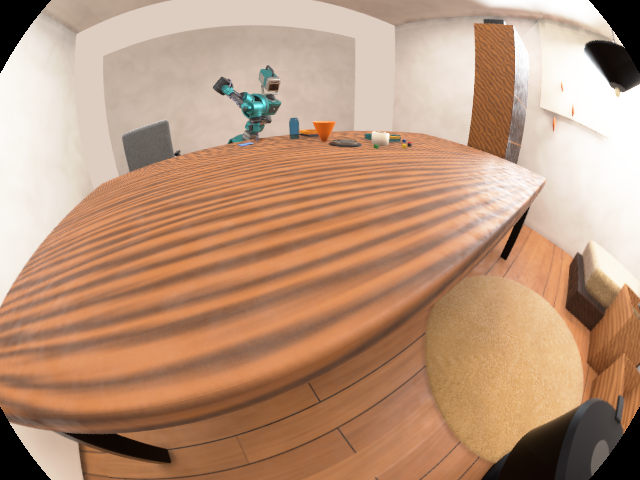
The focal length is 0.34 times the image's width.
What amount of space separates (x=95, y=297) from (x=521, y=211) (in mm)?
939

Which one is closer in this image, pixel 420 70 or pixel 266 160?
pixel 266 160

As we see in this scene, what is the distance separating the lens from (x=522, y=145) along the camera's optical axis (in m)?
1.613

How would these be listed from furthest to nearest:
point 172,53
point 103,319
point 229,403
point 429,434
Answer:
point 172,53 > point 429,434 > point 103,319 > point 229,403

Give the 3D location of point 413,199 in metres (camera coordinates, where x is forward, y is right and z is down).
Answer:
(0.403, 0.187, -0.081)

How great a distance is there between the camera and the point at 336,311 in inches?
7.50

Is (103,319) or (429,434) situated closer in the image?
(103,319)

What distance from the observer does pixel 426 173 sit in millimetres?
571

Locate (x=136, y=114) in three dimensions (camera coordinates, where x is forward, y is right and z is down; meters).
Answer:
(2.212, -2.993, -2.047)

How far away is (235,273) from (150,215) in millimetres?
315

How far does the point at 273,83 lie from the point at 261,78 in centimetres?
15.9

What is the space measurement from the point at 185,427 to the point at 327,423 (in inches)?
23.09

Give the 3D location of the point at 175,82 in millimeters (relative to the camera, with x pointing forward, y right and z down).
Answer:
(2309, -2345, -2556)

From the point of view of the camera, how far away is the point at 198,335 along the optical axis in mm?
161

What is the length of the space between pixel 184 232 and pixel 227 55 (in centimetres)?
400.4

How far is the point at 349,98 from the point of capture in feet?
13.111

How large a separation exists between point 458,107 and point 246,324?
11.232 feet

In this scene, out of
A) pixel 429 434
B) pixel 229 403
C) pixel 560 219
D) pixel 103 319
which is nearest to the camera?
pixel 229 403

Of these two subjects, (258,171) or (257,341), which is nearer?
(257,341)

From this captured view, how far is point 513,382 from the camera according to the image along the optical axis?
0.588 metres

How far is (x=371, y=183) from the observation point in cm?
47.2

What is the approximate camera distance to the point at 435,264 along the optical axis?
0.240 meters

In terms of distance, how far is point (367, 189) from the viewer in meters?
0.440
